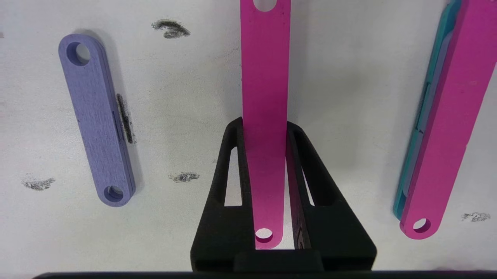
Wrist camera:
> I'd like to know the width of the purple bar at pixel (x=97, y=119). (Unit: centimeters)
roughly 2.0 cm
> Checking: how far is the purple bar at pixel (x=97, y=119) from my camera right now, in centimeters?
12.1 cm from the camera.
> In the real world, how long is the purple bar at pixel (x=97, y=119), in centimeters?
That's around 8.7 cm.
